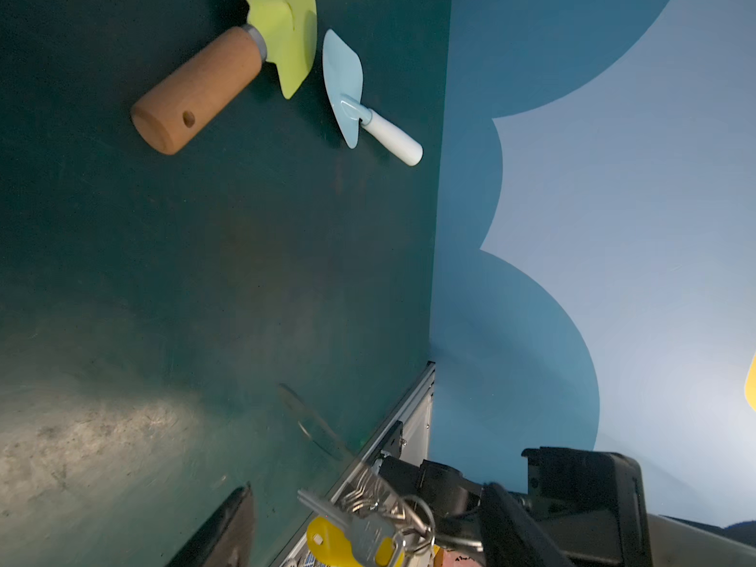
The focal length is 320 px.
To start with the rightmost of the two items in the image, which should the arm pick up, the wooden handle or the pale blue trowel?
The pale blue trowel.
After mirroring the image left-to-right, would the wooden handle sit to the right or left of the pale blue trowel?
Right.
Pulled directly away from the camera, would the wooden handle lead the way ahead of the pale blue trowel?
No.
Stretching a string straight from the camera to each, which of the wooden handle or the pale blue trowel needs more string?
The pale blue trowel.
